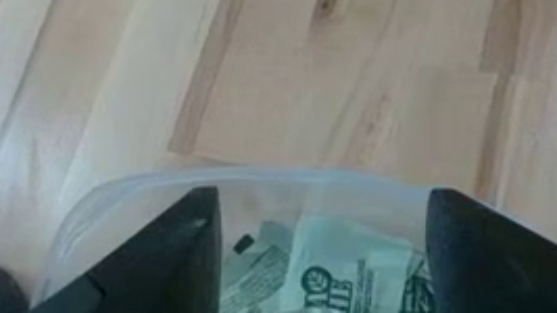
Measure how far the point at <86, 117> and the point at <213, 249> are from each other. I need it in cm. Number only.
20.1
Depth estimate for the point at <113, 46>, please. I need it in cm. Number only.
28.9
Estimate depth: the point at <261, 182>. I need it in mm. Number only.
237
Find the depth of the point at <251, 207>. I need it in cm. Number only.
23.6
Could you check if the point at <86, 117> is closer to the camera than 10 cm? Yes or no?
no
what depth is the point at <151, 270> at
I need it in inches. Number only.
3.0
